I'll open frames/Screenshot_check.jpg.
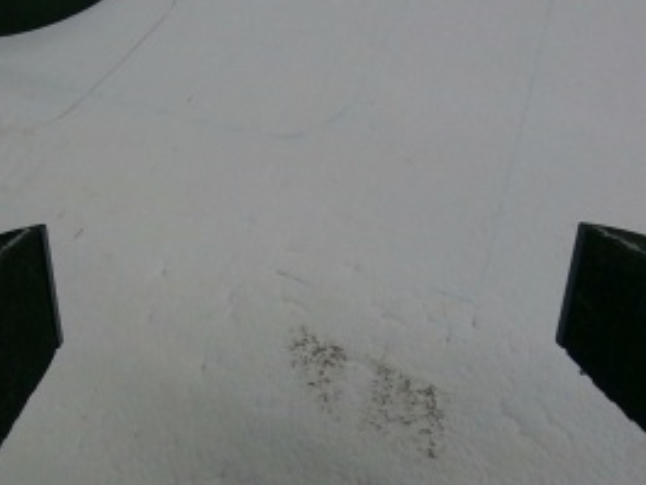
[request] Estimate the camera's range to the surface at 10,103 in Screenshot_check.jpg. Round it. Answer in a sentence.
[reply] Seen from the camera, the surface at 10,103 in Screenshot_check.jpg lies at a depth of 0.25 m.
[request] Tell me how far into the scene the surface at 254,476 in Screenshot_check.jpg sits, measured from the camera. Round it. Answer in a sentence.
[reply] From where the picture was taken, the surface at 254,476 in Screenshot_check.jpg is about 0.15 m away.
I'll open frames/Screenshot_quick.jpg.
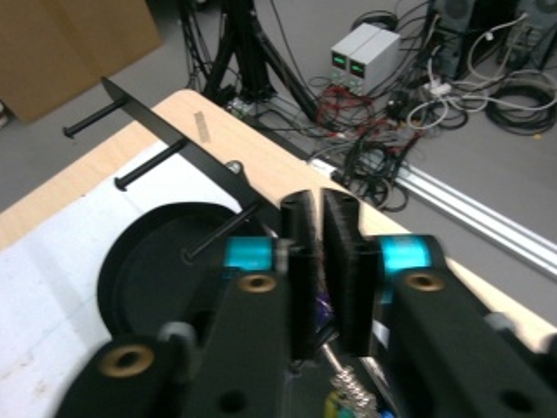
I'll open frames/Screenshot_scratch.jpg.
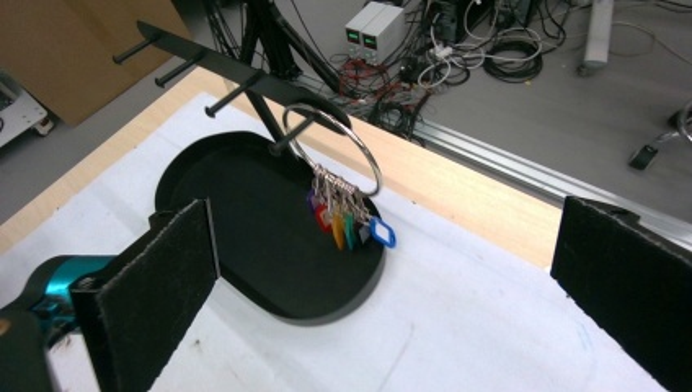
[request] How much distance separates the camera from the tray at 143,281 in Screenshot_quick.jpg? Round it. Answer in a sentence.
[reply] The distance from the camera to the tray at 143,281 in Screenshot_quick.jpg is 0.38 m.
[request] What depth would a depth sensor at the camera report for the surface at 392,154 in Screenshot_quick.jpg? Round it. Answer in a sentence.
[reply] By my estimate, the surface at 392,154 in Screenshot_quick.jpg is 1.24 m from the camera.
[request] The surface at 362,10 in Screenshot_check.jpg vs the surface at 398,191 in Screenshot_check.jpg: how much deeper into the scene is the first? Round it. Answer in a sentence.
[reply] The depth offset of the surface at 362,10 in Screenshot_check.jpg relative to the surface at 398,191 in Screenshot_check.jpg is 0.08 m.
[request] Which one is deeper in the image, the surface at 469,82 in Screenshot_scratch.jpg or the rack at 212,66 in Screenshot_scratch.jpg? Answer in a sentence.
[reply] Measured from the camera, the farther of the rack at 212,66 in Screenshot_scratch.jpg and the surface at 469,82 in Screenshot_scratch.jpg is the surface at 469,82 in Screenshot_scratch.jpg.
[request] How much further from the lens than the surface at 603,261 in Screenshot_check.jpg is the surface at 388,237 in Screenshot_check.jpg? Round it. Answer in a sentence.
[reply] Taking the surface at 603,261 in Screenshot_check.jpg as the reference, the surface at 388,237 in Screenshot_check.jpg is farther away by 0.11 m.
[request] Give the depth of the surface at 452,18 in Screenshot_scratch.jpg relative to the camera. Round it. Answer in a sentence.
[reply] The surface at 452,18 in Screenshot_scratch.jpg sits 1.44 m from the camera.
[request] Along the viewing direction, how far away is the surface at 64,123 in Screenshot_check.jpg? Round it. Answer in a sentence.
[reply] By my estimate, the surface at 64,123 in Screenshot_check.jpg is 0.24 m from the camera.
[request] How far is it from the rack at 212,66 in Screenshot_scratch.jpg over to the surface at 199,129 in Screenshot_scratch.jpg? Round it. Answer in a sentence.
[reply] The surface at 199,129 in Screenshot_scratch.jpg lies at a distance from the rack at 212,66 in Screenshot_scratch.jpg of about 0.26 m.
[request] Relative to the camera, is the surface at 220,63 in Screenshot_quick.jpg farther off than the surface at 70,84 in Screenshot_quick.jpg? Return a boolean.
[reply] False
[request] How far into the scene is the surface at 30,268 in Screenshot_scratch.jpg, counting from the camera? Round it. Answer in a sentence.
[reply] The distance from the camera to the surface at 30,268 in Screenshot_scratch.jpg is 0.44 m.
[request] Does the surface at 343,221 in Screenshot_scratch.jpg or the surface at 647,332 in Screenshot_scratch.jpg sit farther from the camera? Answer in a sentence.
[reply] Of the surface at 343,221 in Screenshot_scratch.jpg and the surface at 647,332 in Screenshot_scratch.jpg, the more distant from the viewpoint is the surface at 343,221 in Screenshot_scratch.jpg.
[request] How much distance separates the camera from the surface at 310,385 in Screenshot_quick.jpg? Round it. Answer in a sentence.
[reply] The surface at 310,385 in Screenshot_quick.jpg is at a depth of 0.30 m.
